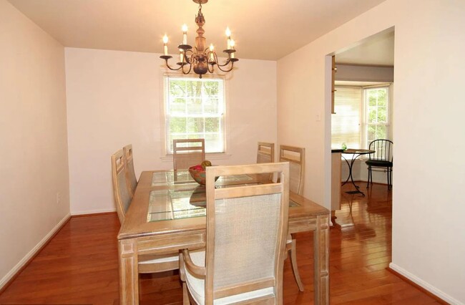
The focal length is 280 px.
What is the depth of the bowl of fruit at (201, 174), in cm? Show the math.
Edges: (203, 161), (215, 181)
Physical size ≈ 17.7 cm
Apparent size = √((215 − 203)² + (181 − 161)²) = 23 px
Depth = focal length × physical size / apparent size = 280 × 17.7 / 23 = 215.5 cm
